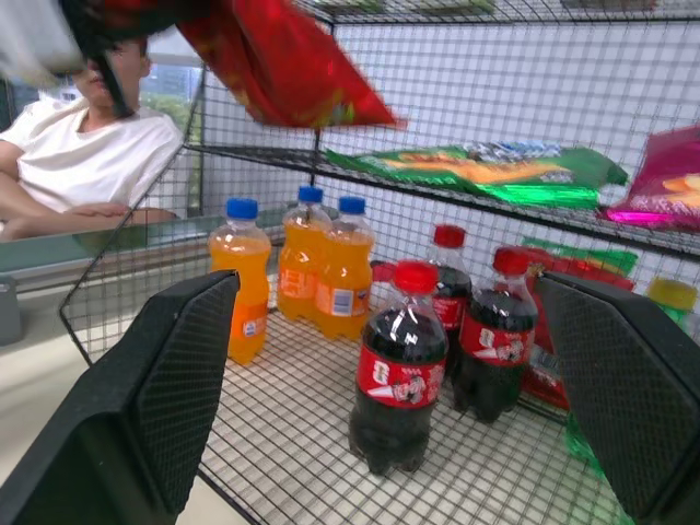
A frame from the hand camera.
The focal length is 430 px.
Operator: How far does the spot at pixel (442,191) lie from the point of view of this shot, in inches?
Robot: ~9.5in.
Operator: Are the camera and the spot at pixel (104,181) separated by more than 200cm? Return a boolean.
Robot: False
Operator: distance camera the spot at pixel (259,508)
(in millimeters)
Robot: ~277mm.
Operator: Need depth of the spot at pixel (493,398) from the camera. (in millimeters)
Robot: ~382mm.
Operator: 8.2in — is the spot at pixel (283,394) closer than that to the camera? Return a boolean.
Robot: False
